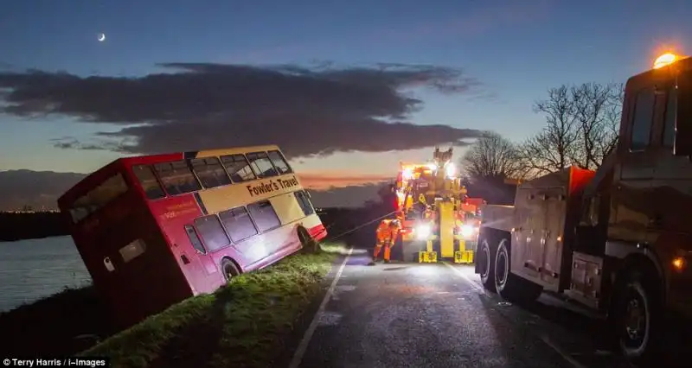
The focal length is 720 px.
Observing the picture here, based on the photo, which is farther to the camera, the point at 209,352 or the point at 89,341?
the point at 89,341

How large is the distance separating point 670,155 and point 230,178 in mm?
16673

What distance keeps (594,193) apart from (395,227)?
14541 mm

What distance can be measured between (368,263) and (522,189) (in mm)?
11217

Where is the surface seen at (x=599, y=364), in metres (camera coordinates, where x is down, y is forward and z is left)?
(2.09, 8.35, -2.93)

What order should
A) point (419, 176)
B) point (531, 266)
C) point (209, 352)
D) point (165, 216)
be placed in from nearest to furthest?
1. point (209, 352)
2. point (531, 266)
3. point (165, 216)
4. point (419, 176)

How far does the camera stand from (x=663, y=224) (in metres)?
7.78

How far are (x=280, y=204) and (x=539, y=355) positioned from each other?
1794 cm

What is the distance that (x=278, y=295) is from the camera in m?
15.4

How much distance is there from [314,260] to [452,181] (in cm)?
574

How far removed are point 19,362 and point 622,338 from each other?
272 inches

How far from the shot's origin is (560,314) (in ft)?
41.7

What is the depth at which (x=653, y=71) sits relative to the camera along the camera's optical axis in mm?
8586

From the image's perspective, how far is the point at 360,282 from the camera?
1820 centimetres

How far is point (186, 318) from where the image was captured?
41.2ft

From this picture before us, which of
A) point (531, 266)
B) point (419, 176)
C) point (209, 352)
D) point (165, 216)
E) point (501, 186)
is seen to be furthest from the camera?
point (501, 186)

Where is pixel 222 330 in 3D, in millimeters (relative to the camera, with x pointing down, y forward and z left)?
(2237, 10992, 1880)

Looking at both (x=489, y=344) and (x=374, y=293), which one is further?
(x=374, y=293)

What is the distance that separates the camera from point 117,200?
1866cm

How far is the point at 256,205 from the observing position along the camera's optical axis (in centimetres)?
2389

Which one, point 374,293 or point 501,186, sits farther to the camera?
point 501,186

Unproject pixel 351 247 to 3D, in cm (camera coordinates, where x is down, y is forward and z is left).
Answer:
(307, 3481, -27)

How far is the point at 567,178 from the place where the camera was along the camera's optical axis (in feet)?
36.3
